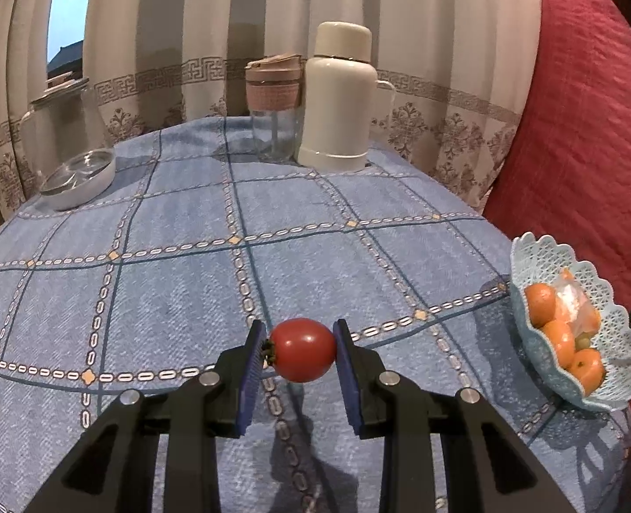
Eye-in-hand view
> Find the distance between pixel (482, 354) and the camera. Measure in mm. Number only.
173
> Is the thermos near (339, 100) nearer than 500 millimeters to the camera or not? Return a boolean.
True
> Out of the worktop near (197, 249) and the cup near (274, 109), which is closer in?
worktop
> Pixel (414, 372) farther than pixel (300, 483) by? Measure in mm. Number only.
59
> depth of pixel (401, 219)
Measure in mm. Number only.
314
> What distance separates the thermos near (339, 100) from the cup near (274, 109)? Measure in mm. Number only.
97
